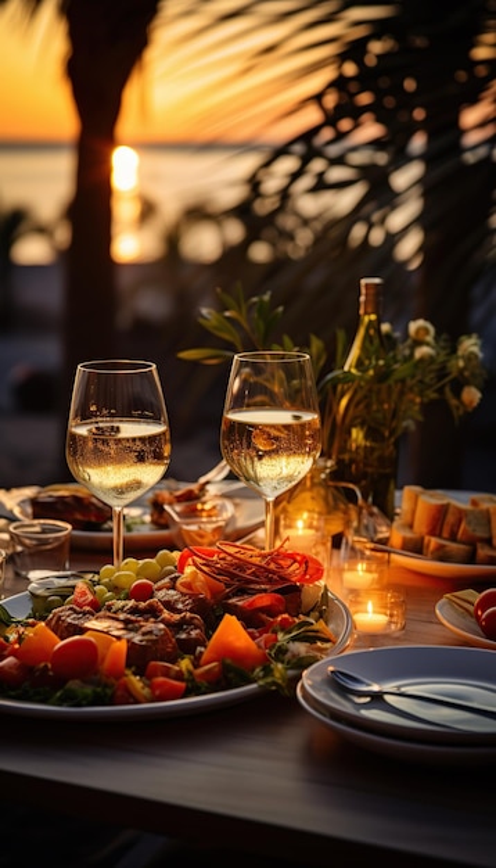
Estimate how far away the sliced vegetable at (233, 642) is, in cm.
146.3
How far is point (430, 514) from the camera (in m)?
2.139
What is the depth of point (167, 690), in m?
1.391
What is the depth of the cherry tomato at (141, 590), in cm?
165.1
